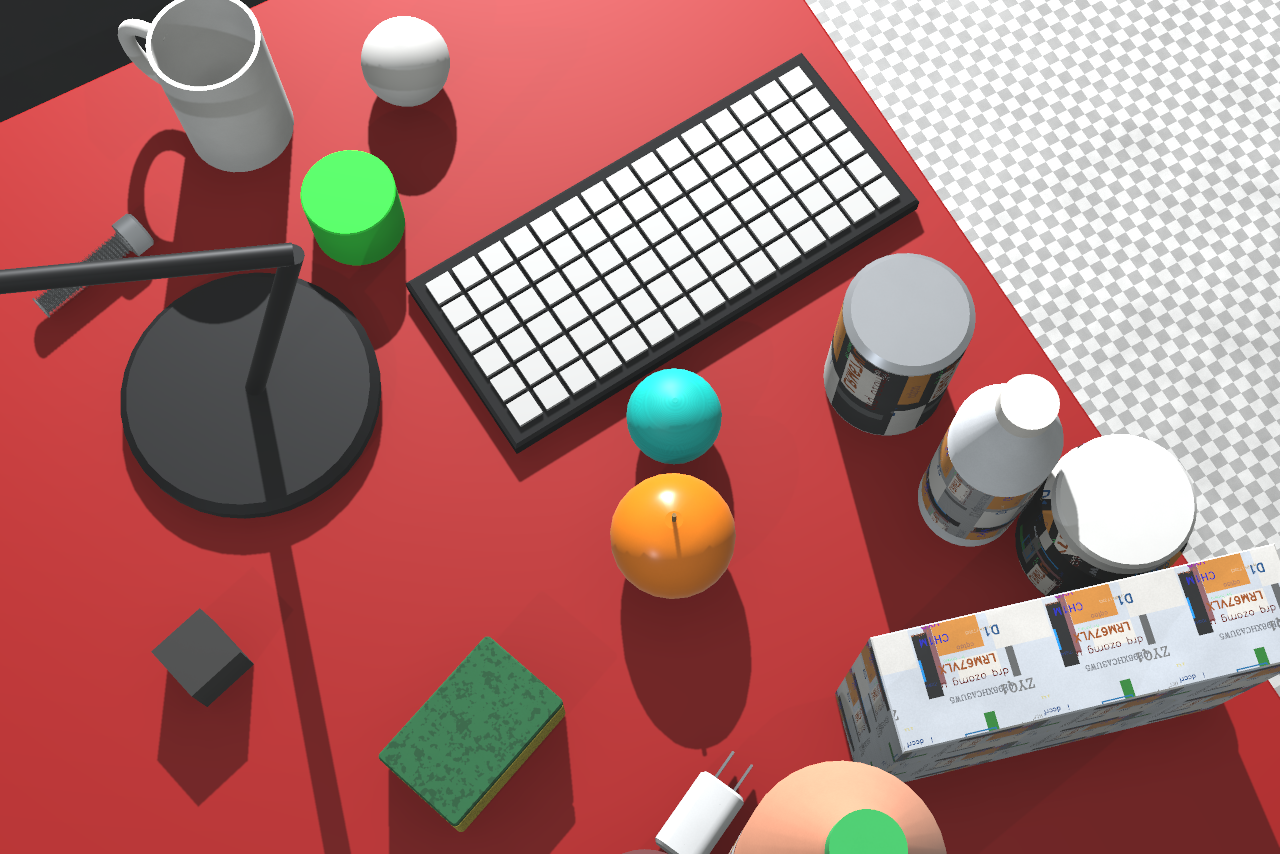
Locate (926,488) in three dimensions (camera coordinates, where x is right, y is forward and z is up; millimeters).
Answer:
(167, 971, -36)

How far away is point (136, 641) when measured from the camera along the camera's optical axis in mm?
972

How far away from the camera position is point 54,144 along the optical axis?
1079 mm

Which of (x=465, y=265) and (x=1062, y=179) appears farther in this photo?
(x=1062, y=179)

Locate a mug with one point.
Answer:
(211, 54)

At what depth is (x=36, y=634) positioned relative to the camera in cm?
97.3

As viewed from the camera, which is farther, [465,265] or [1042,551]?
[465,265]

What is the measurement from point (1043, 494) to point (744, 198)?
272 millimetres

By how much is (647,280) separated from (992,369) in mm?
221

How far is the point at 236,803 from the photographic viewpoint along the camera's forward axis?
3.087 feet

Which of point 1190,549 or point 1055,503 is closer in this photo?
point 1055,503

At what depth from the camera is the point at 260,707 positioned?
0.959 meters

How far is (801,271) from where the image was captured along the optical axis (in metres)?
1.035

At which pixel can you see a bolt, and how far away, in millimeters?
(113, 248), 1035 millimeters

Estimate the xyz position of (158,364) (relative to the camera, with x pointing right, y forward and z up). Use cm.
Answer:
(-29.3, 100.9, 3.8)

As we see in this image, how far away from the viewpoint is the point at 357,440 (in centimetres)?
99.5

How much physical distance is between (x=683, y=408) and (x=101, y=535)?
14.04 inches

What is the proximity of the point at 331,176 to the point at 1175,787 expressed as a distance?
61.6cm

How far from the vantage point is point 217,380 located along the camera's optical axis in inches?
39.60
